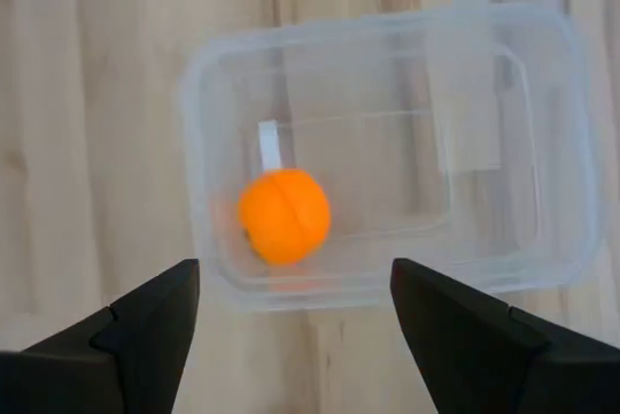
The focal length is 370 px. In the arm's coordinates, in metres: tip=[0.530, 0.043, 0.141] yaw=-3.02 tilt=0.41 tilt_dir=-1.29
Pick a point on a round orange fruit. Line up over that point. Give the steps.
Round orange fruit: pixel (283, 216)
Going straight down, the gripper lands at: (299, 252)
Gap right in the image ≈ -0.008 m
Gap up in the image ≈ 0.019 m
Image right, in the arm's axes = (cos(yaw), sin(yaw)) = (cos(-3.02), sin(-3.02)) = (-0.993, -0.121)
Image up, in the arm's axes = (-sin(yaw), cos(yaw)) = (0.121, -0.993)
Move = gap right * image right + gap up * image up = -0.008 * (-0.993, -0.121) + 0.019 * (0.121, -0.993) = (0.010, -0.018) m
Target = tip + move = (0.530, 0.043) + (0.010, -0.018) = (0.540, 0.025) m
Length of the move = sqrt(0.010^2 + (-0.018)^2) = 0.021 m
Lined up already (within 0.02 m)? 0.021 >= 0.02, so no
